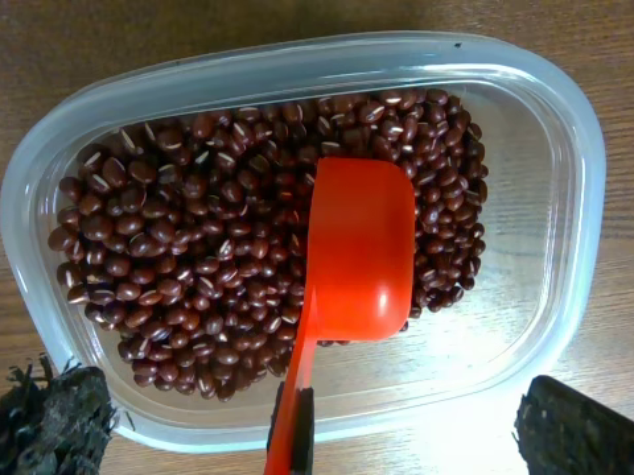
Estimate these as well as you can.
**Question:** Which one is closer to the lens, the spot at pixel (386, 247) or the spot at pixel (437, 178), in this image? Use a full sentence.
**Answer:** Of the spot at pixel (386, 247) and the spot at pixel (437, 178), the lower depth value goes to the spot at pixel (386, 247).

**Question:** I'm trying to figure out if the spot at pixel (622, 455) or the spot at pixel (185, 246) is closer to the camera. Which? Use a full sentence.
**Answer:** Comparing the spot at pixel (622, 455) with the spot at pixel (185, 246), the nearer to the camera is the spot at pixel (622, 455).

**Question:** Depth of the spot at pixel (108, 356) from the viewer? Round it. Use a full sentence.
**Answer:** In this image, the depth of the spot at pixel (108, 356) is roughly 14 centimetres.

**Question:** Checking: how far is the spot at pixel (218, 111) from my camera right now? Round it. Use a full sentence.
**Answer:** The spot at pixel (218, 111) is at a depth of 12 centimetres.

